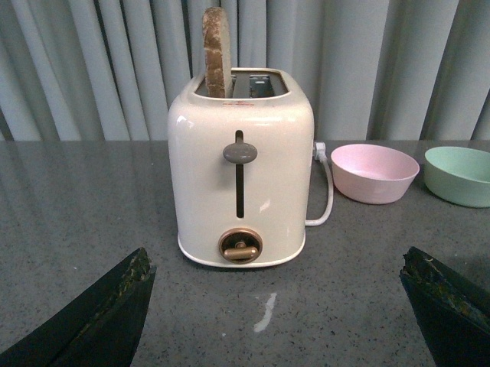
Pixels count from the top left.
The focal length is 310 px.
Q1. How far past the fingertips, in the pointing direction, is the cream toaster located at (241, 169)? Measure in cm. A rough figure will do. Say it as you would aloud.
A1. thirteen centimetres

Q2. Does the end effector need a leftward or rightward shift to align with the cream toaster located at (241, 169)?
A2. left

